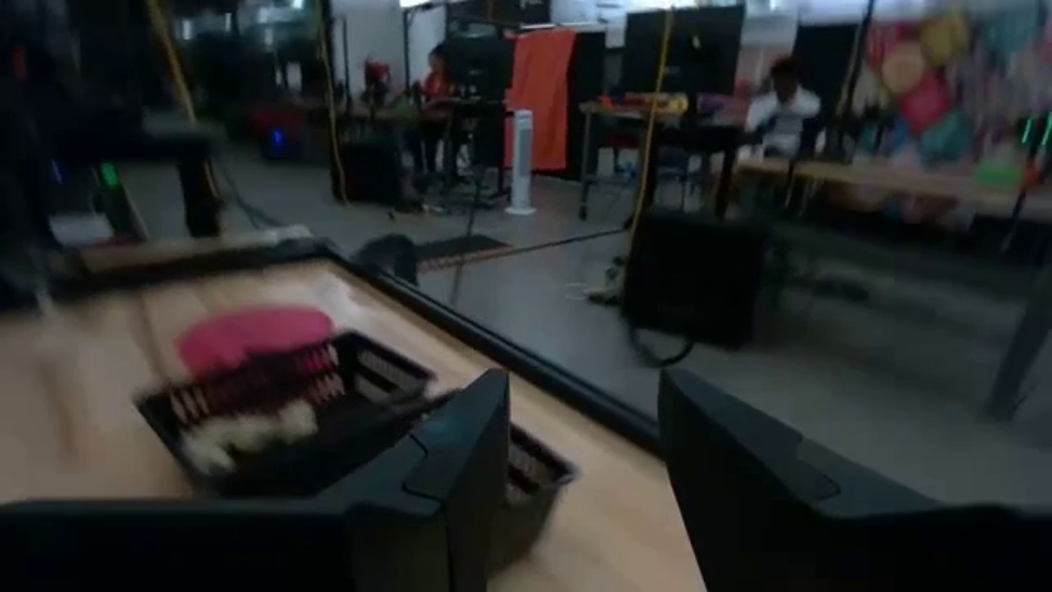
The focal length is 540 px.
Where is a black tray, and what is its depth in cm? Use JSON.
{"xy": [359, 383], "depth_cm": 42.8}
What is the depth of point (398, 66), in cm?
515.1
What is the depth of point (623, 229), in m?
4.375
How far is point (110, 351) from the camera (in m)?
0.490
